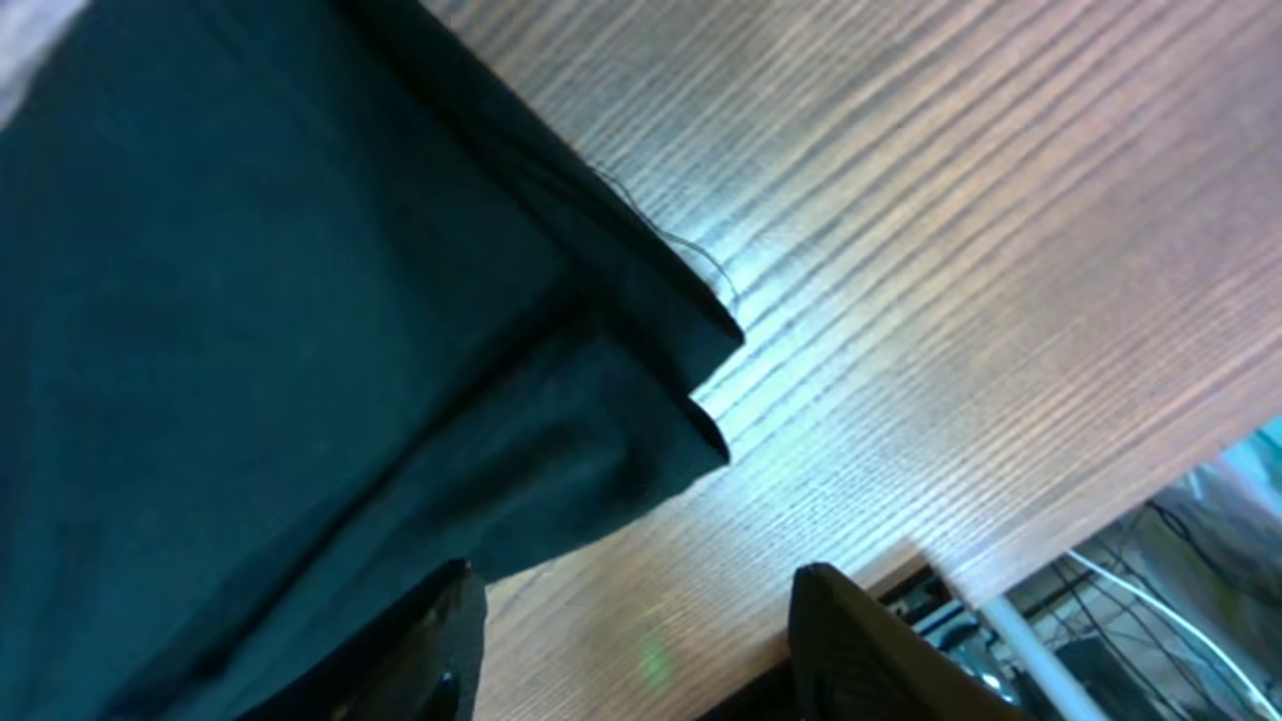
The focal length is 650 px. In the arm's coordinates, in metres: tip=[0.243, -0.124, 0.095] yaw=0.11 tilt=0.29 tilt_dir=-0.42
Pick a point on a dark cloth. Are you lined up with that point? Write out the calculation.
Dark cloth: pixel (363, 341)
Where the gripper would land: (544, 288)
Gap right in the image ≈ -0.049 m
Gap up in the image ≈ -0.011 m
Image right, in the arm's axes = (cos(yaw), sin(yaw)) = (cos(0.11), sin(0.11)) = (0.994, 0.110)
Image up, in the arm's axes = (-sin(yaw), cos(yaw)) = (-0.110, 0.994)
Move = gap right · image right + gap up · image up = -0.049 · (0.994, 0.110) + (-0.011) · (-0.110, 0.994) = (-0.047, -0.016) m
Goal = tip + move = (0.243, -0.124) + (-0.047, -0.016) = (0.196, -0.140) m
Length of the move = √((-0.047)² + (-0.016)²) = 0.050 m
Lined up (within 0.02 m)? 0.050 ≥ 0.02, so no
